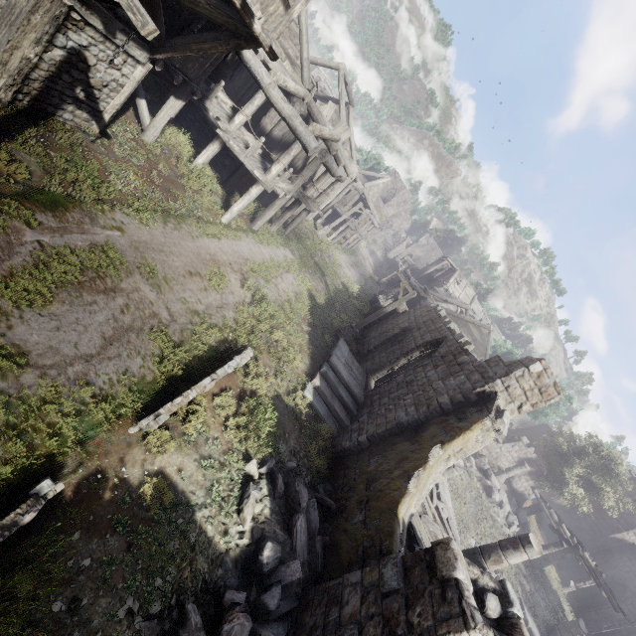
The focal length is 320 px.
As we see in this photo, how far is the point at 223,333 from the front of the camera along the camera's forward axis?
9.24 meters

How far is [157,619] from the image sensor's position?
16.0ft

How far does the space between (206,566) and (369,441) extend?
5779 mm

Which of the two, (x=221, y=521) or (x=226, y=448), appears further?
(x=226, y=448)

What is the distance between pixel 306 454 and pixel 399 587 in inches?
188

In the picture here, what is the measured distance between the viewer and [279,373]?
1088 centimetres

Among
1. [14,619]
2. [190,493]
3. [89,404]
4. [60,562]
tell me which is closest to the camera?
[14,619]

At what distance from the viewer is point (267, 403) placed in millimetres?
9500

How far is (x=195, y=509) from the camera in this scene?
6156 mm

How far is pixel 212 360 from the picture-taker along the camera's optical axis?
8414 millimetres

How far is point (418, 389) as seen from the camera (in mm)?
11625

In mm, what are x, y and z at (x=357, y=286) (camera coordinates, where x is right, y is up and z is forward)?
(3678, 2933, 29797)

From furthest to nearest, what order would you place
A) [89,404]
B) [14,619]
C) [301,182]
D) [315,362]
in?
[301,182] → [315,362] → [89,404] → [14,619]

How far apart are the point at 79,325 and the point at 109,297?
1.02 meters

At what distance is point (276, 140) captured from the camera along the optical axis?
14547 millimetres

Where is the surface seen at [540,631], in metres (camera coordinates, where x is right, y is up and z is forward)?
(10.97, -15.49, 15.71)

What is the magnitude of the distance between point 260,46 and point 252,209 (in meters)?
8.62

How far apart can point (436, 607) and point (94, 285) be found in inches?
329

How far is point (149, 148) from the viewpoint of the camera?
1144 cm

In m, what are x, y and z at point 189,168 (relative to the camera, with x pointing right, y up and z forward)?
(-5.11, 5.93, 12.62)

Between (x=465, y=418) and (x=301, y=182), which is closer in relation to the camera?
(x=465, y=418)

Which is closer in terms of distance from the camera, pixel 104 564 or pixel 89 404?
pixel 104 564

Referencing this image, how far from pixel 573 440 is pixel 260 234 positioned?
29.2 m
